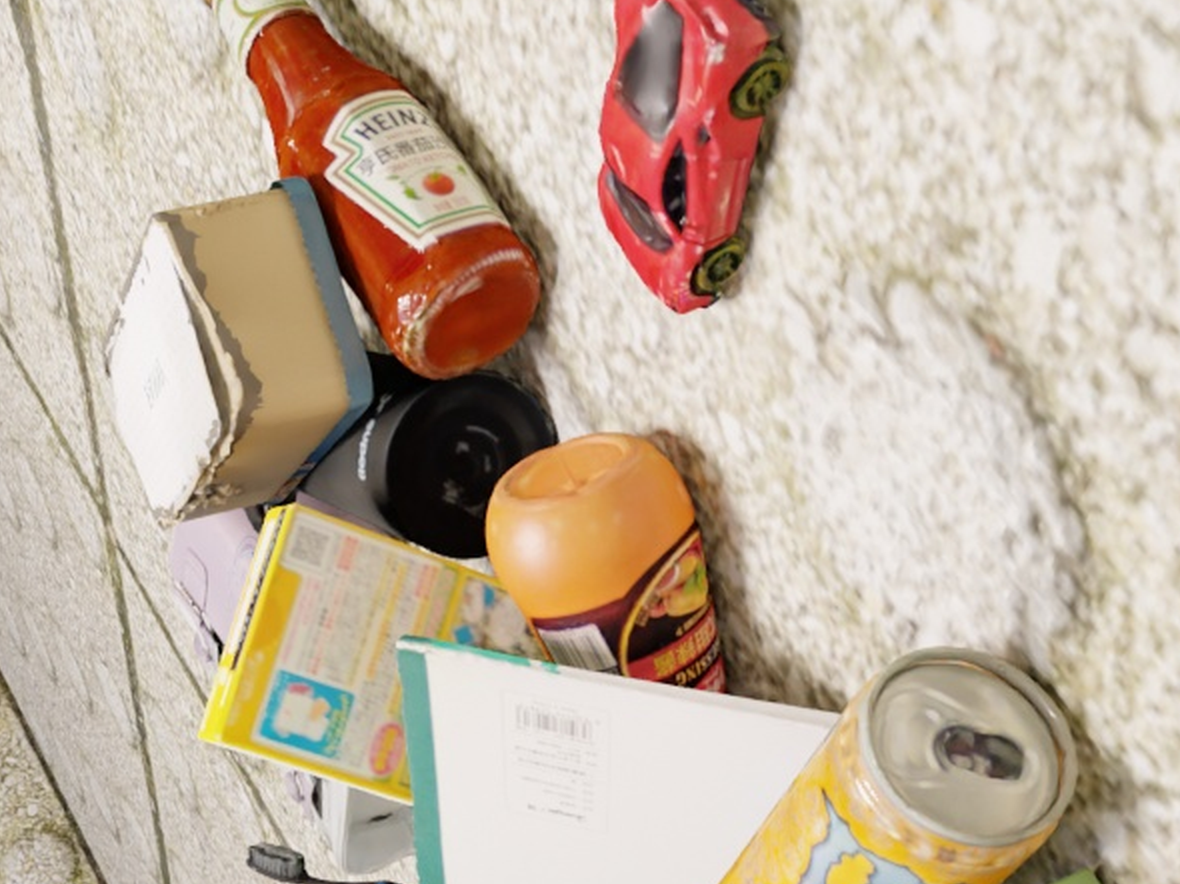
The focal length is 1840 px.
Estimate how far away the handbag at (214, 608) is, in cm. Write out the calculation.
Opposite edges: (204, 518), (375, 873)
Real span: about 19.6 cm
Span in pixels = sqrt((375 - 204)^2 + (873 - 518)^2) = 394 px
Depth = focal length * real span / span in pixels = 1840 * 19.6 / 394 = 91.5 cm
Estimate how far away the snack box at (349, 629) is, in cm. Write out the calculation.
Opposite edges: (250, 561), (545, 656)
Real span: about 11.0 cm
Span in pixels = sqrt((545 - 250)^2 + (656 - 561)^2) = 310 px
Depth = focal length * real span / span in pixels = 1840 * 11.0 / 310 = 65.3 cm
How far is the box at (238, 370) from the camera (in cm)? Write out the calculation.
Opposite edges: (193, 206), (267, 502)
Real span: about 11.3 cm
Span in pixels = sqrt((267 - 193)^2 + (502 - 206)^2) = 305 px
Depth = focal length * real span / span in pixels = 1840 * 11.3 / 305 = 68.2 cm
